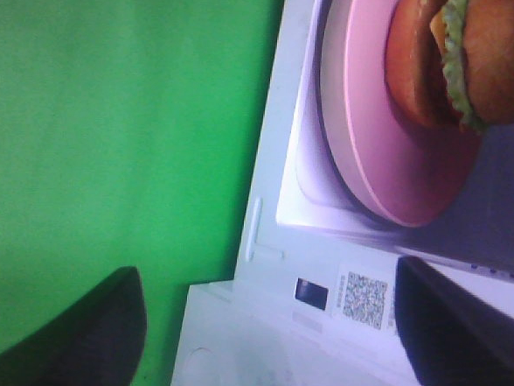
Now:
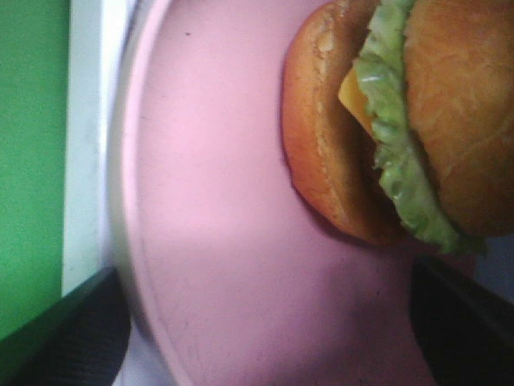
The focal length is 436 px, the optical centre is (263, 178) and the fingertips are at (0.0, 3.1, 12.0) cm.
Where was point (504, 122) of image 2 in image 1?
[508, 47]
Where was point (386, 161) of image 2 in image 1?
[447, 61]
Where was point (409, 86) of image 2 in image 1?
[466, 24]
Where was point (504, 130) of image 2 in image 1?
[507, 52]
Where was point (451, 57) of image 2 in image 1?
[489, 12]
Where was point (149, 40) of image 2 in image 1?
out of view
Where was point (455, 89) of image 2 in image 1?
[488, 27]
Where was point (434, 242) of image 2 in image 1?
[460, 110]
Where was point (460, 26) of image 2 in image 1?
out of view
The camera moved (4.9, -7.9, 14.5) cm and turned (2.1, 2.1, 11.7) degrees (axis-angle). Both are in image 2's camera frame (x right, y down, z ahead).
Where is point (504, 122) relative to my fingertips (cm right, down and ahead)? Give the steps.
Match in image 1: (508, 47)
Lens distortion: small
Without the rotation = (508, 47) rotated by (-2.1, -2.1, -11.7) degrees = (456, 23)
Shift in y = 23 - 122 = -99 px
Pixels from centre = 23 - 178 = -155 px
Depth = (focal length · move down - pixels from centre · move ahead) / shift = (436 · (-7.9) - (-155) · 14.5) / (-99) = (-3444.4 - (-2247.5)) / (-99) = -1196.9 / (-99) = 12.1 cm
Right of the camera = (x - centre x) · depth / focal length = (504 - 263) · 12.1 / 436 = 6.7 cm
Down from the camera = (y - centre y) · depth / focal length = (122 - 178) · 12.1 / 436 = -1.6 cm
From the fingertips = (right, down, depth) - fingertips = (6.7, -1.6, 12.1) - (0.0, 3.1, 12.0) = (6.7, -4.7, 0.1) cm
Would closing now pinch that exact spot? no
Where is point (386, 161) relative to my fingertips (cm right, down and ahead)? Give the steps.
Match in image 1: (447, 61)
Lens distortion: small
Without the rotation = (447, 61) rotated by (-2.1, -2.1, -11.7) degrees = (402, 47)
Shift in y = 47 - 161 = -114 px
Pixels from centre = 47 - 178 = -131 px
Depth = (focal length · move down - pixels from centre · move ahead) / shift = (436 · (-7.9) - (-131) · 14.5) / (-114) = (-3444.4 - (-1899.5)) / (-114) = -1544.9 / (-114) = 13.6 cm
Right of the camera = (x - centre x) · depth / focal length = (386 - 263) · 13.6 / 436 = 3.8 cm
Down from the camera = (y - centre y) · depth / focal length = (161 - 178) · 13.6 / 436 = -0.5 cm
From the fingertips = (right, down, depth) - fingertips = (3.8, -0.5, 13.6) - (0.0, 3.1, 12.0) = (3.8, -3.6, 1.6) cm
Would closing now pinch that exact spot? no
